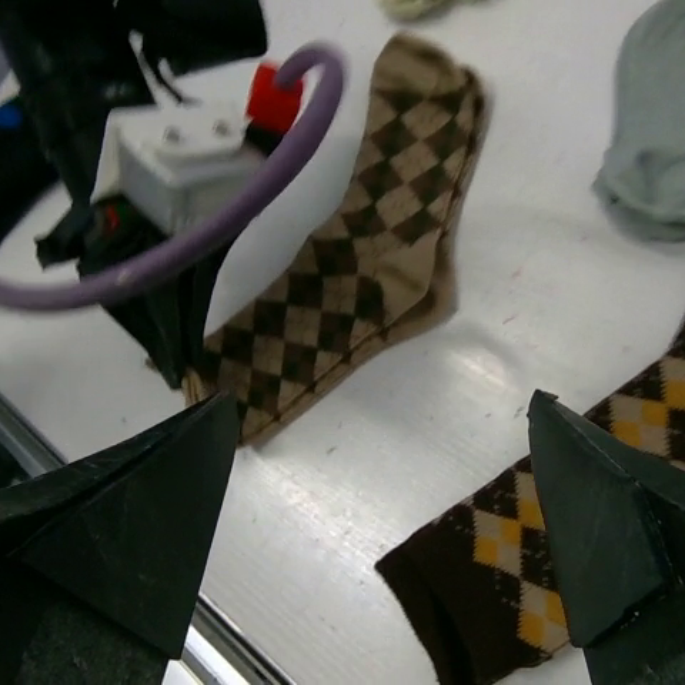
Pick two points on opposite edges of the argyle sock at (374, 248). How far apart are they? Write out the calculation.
True size ≈ 26.0 cm
Edges: (260, 438), (476, 80)
Size in the image = √((476 − 260)² + (438 − 80)²) = 418 px
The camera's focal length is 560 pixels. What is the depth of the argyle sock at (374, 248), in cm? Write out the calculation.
Distance = focal length × true size / size in the image = 560 × 26.0 / 418 = 34.8 cm
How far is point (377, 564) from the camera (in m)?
0.280
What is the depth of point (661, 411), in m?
0.259
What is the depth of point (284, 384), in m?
0.340
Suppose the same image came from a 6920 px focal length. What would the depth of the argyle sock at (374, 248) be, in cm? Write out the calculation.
Distance = focal length × true size / size in the image = 6920 × 26.0 / 418 = 430.4 cm
